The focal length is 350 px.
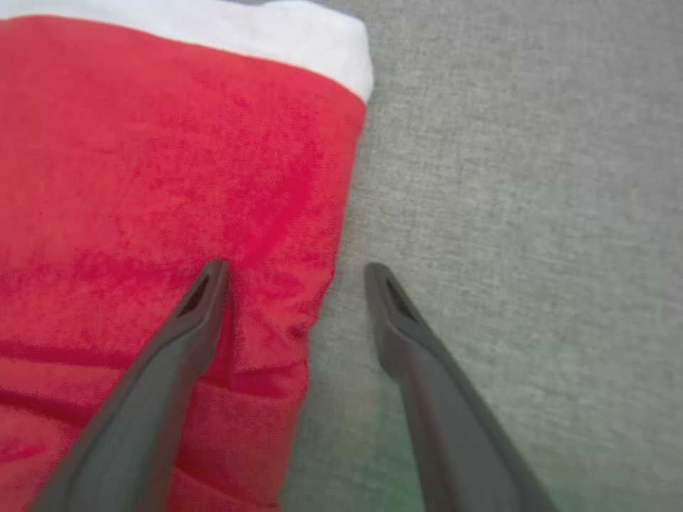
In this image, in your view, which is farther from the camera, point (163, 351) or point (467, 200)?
point (467, 200)

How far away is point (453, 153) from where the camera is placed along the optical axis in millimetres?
108

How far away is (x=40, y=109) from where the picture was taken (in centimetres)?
10.1

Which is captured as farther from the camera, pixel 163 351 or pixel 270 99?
pixel 270 99

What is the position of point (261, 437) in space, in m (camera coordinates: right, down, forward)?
(-0.021, 0.047, 0.088)

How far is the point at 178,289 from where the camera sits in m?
0.10

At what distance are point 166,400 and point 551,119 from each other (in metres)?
0.13

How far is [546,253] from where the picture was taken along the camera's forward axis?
101 millimetres

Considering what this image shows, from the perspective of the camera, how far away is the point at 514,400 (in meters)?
0.09

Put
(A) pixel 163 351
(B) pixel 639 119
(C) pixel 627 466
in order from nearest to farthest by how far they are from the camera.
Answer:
(A) pixel 163 351, (C) pixel 627 466, (B) pixel 639 119

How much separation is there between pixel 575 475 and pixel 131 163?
5.87 inches

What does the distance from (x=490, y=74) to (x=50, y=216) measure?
14.7cm

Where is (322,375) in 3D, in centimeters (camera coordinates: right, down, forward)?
(-0.5, 3.2, 9.3)

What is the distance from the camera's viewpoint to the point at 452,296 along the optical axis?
0.10 meters

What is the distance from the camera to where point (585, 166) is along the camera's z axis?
107 millimetres

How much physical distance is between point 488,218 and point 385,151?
36 mm

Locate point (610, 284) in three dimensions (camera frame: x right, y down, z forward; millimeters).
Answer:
(72, 7, 99)

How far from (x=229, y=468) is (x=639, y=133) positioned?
152mm

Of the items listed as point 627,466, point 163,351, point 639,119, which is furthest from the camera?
point 639,119

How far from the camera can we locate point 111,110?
0.10 meters

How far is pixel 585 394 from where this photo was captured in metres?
0.09

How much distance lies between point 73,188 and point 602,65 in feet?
0.57
